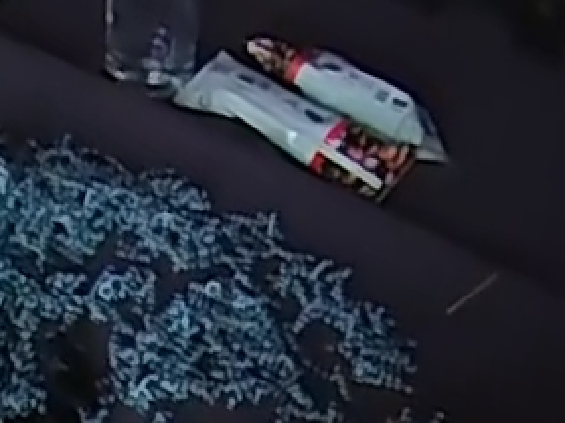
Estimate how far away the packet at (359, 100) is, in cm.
72.8
